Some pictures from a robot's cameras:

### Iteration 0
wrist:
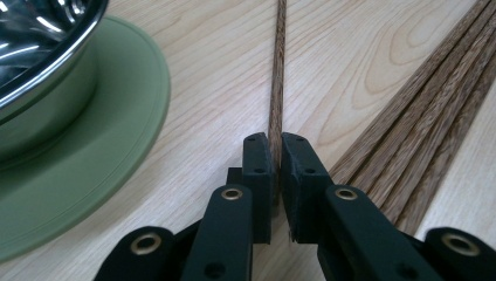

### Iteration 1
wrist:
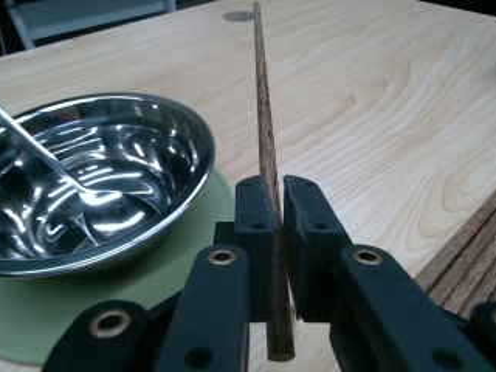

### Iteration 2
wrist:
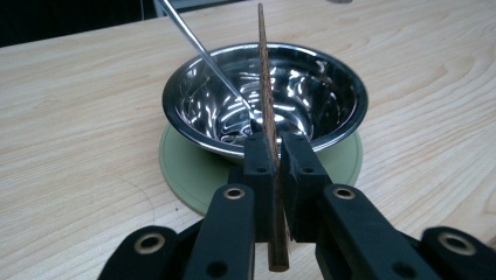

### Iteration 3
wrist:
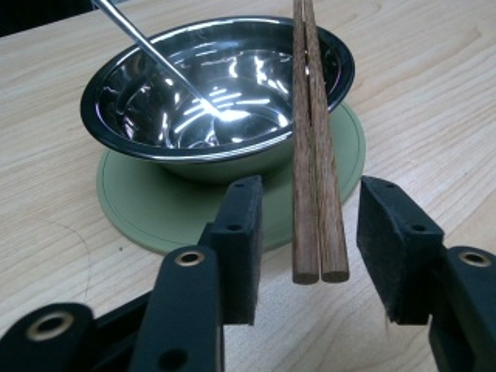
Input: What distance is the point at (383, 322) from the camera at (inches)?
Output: roughly 7.5 inches
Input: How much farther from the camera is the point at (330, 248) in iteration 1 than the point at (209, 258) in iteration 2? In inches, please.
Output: 1.2 inches
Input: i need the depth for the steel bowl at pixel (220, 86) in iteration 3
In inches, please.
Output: roughly 12.1 inches
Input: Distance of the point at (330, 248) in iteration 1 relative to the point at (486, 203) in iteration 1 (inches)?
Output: roughly 10.6 inches
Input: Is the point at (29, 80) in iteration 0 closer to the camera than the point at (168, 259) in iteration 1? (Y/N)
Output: Y
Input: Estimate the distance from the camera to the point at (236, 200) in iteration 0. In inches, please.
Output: roughly 2.7 inches
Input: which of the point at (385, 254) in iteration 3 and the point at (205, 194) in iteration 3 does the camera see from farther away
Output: the point at (205, 194) in iteration 3
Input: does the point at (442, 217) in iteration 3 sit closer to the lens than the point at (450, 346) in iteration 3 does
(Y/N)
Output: N
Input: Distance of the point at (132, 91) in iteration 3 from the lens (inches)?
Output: roughly 10.7 inches
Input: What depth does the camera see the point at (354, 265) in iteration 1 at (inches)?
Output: roughly 2.8 inches
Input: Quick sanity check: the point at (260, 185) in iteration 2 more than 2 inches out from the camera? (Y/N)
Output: Y
